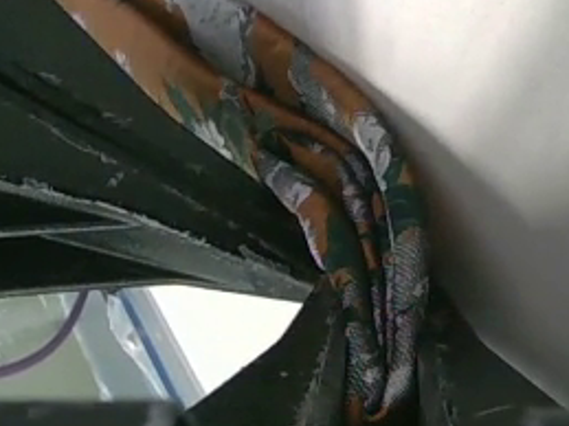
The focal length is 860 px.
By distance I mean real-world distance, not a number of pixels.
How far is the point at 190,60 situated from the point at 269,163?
0.04m

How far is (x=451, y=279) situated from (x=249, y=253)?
0.04 meters

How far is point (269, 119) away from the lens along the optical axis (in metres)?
0.16

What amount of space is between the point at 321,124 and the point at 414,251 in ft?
0.12

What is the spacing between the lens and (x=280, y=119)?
16.2 cm

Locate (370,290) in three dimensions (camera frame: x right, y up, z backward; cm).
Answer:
(1.4, -1.3, -13.9)

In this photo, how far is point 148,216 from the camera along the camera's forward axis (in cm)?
15.5

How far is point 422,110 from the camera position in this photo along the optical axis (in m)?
0.13

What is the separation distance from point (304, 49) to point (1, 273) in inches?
3.11

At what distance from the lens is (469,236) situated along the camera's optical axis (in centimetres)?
13.5

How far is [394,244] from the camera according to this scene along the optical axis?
136mm

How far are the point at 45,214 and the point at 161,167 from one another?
2.6 cm

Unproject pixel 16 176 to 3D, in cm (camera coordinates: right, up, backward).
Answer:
(-4.2, 0.6, -14.1)

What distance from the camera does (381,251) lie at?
5.58 inches

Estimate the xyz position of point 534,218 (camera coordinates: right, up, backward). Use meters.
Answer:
(0.035, -0.001, -0.117)

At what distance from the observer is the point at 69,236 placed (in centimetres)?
17.7

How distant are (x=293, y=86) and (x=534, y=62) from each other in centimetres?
6.7

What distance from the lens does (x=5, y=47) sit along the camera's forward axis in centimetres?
13.5
